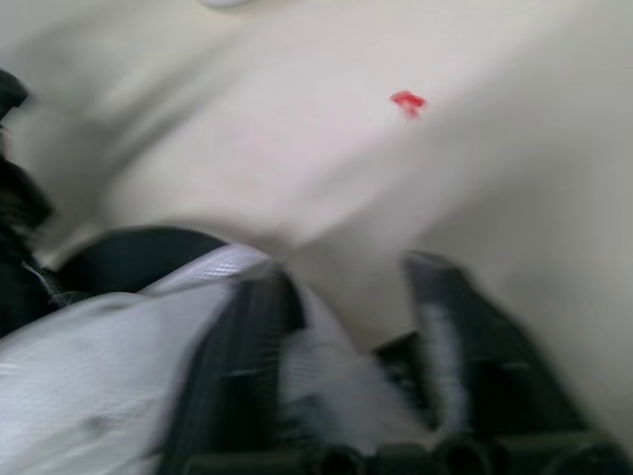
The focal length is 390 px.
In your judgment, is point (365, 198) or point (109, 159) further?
point (109, 159)

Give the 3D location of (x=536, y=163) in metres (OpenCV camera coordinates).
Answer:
(0.062, -0.022, 0.110)

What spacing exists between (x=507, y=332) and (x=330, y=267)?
62 mm

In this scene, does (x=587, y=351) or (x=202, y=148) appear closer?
(x=587, y=351)

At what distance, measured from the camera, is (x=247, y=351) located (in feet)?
0.224

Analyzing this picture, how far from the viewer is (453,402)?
68 mm

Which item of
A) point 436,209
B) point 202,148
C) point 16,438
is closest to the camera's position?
point 16,438

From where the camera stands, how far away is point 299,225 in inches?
5.24

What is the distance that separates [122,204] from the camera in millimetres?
162

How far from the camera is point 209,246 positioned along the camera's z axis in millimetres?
134

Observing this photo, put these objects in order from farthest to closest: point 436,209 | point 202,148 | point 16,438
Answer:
point 202,148 > point 436,209 > point 16,438

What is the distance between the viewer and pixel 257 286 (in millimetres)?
85

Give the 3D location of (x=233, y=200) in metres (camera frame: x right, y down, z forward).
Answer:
(-0.033, -0.015, 0.146)

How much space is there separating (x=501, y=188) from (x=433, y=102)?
40 millimetres

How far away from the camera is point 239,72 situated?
165mm

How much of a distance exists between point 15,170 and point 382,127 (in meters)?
0.142

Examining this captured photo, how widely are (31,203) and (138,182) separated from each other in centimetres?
4.0

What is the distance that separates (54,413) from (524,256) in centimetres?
11.7

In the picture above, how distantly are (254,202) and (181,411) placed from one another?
0.091 meters

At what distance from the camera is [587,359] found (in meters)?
0.092

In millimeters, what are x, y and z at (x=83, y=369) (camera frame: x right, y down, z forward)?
(-52, 29, 84)

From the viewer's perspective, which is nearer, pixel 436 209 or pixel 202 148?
pixel 436 209

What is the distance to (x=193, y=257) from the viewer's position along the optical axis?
5.12 inches
